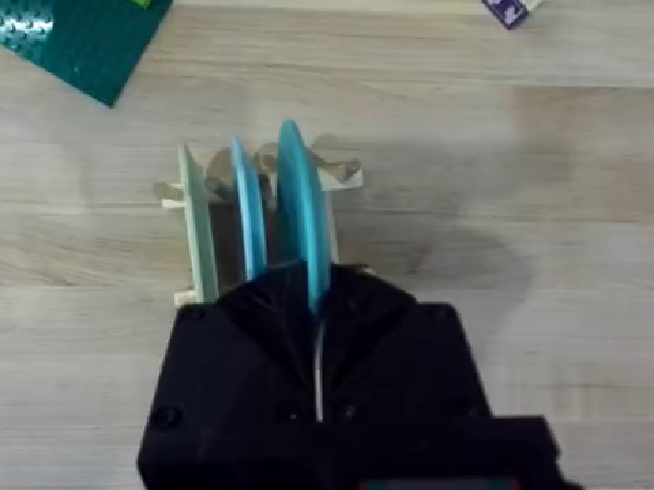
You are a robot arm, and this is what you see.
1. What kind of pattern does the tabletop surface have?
Light wood grain
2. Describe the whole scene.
A black gripper reaches in from the bottom of the view toward a row of thin, upright pieces in pale green and shades of blue, held in a light-coloured rack. They sit on a pale wooden surface. A dark green sheet with a bumpy texture is in the top left corner, and part of a small purple and white item shows at the top right.
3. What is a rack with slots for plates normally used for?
It holds plates upright so they can dry or be stored.
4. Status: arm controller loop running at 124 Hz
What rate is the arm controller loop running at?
124 Hz
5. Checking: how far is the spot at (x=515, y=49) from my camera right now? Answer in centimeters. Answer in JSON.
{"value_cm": 33.6}
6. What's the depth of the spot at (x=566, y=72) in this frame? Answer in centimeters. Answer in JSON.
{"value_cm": 33.9}
